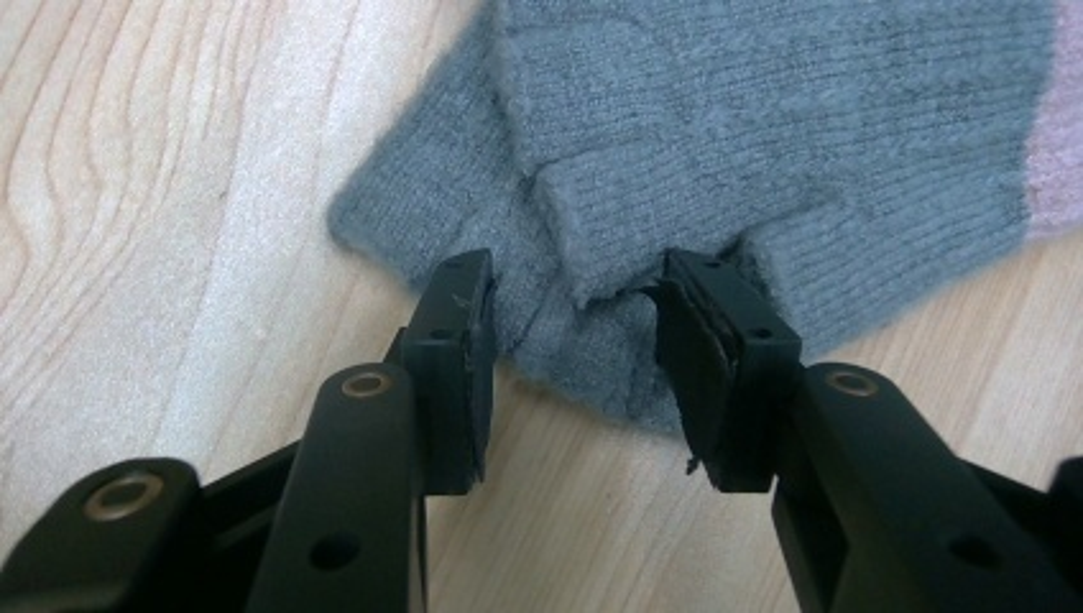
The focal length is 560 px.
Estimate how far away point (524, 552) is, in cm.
11.3
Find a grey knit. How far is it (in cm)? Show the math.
Position in the image: (787, 136)
Edge pixels: (330, 213), (1025, 213)
Span in pixels = 1025 - 330 = 695 px
Real span ≈ 14.8 cm
Distance from the camera = focal length × real span / span in pixels = 560 × 14.8 / 695 = 11.9 cm
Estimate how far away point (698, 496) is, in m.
0.119
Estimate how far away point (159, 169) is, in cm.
10.8
